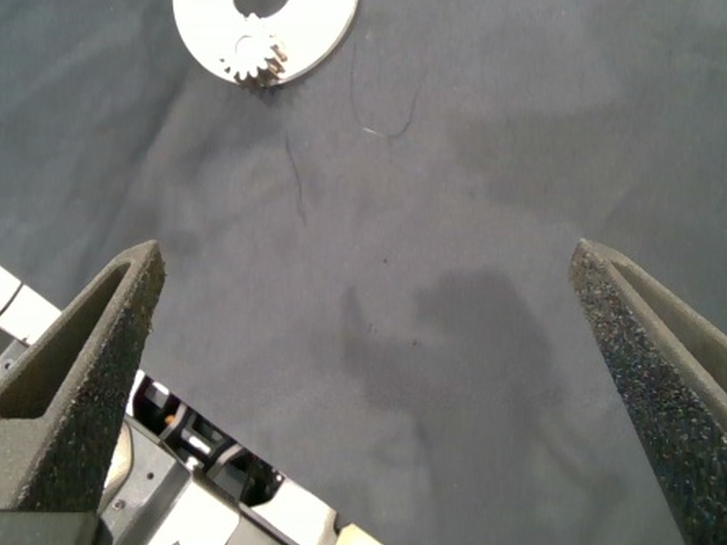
Is the disc at x=317, y=20 more distant from the camera than 0.7 m? Write 1 for yes and 0 for no.

0

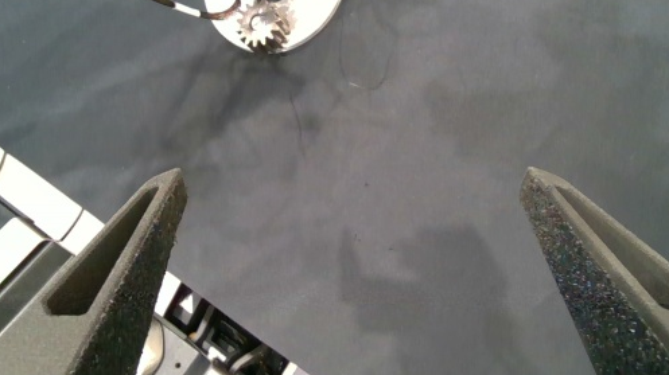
Is the surface at x=288, y=155 more distant from the camera than 0.17 m? Write 1 for yes and 0 for no.

1

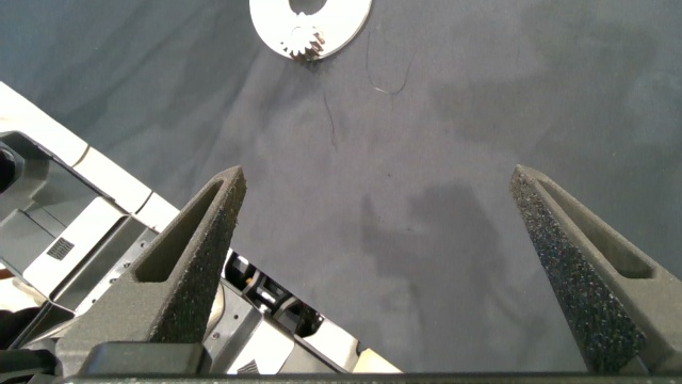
Is the disc at x=346, y=16 more distant from the camera than 0.2 m? Write 1 for yes and 0 for no.

1

